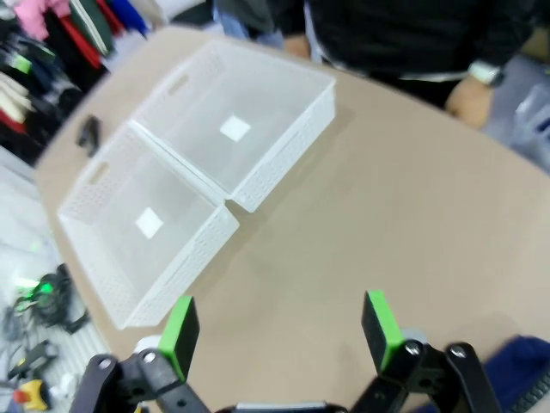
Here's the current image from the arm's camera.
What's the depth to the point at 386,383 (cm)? ~8.0 cm
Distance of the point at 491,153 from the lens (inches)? ~13.7 in
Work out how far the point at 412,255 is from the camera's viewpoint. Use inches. ~13.3 in
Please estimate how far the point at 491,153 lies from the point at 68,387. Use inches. ~36.9 in
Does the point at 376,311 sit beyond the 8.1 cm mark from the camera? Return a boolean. true
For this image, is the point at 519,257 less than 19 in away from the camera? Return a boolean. true
